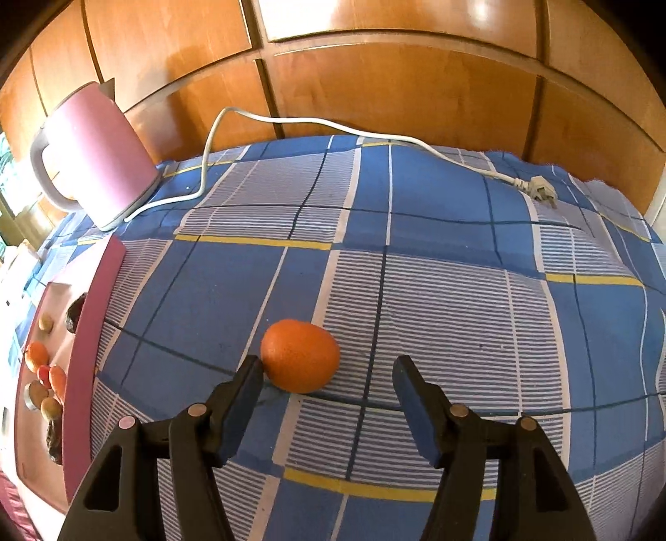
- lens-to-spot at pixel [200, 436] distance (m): 0.061
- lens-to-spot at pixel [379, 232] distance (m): 0.195
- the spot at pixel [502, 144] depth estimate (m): 0.262
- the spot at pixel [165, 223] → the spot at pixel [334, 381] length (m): 0.257
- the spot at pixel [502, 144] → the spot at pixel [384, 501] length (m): 0.424
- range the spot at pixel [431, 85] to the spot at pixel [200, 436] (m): 0.394
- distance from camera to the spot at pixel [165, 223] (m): 0.248
